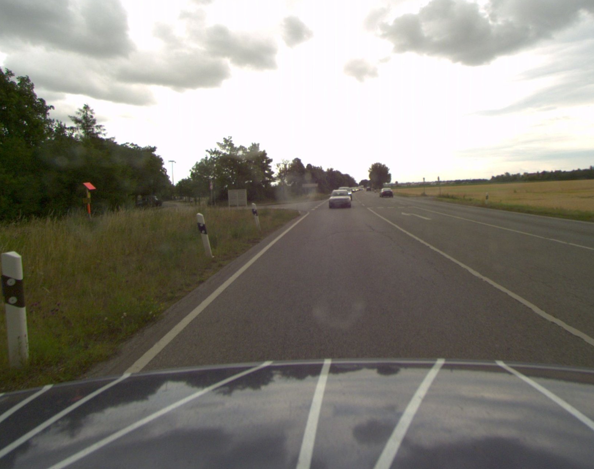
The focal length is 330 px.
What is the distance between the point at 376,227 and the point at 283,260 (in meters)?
6.71

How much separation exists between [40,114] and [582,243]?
29.1 m

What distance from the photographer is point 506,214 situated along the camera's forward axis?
1740 cm

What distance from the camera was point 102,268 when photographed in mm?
8143

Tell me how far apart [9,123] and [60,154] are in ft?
20.2

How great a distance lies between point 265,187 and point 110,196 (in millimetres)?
39631

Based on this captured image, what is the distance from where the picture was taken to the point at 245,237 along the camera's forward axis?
1128 centimetres

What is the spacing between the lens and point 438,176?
39.7 m

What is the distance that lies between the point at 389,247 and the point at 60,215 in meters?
15.0

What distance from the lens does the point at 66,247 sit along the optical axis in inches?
336

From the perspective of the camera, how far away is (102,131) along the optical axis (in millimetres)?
52004

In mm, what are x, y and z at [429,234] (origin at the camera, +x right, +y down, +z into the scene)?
(4598, 4, 11090)

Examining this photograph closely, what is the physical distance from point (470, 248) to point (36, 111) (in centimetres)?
2625

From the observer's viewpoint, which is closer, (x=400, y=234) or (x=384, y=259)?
(x=384, y=259)

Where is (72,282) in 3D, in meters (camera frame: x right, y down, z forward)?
(-4.07, 0.85, 6.79)

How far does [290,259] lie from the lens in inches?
313

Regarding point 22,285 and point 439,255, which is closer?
point 22,285

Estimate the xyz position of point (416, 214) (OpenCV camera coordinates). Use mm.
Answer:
(7275, -1212, 19377)

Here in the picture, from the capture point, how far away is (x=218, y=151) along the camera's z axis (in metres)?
49.2

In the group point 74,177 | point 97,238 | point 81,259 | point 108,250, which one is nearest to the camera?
point 81,259

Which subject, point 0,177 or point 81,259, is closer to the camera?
point 81,259

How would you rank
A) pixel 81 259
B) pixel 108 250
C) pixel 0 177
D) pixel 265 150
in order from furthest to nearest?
pixel 265 150 → pixel 0 177 → pixel 108 250 → pixel 81 259

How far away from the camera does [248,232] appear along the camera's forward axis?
11222mm
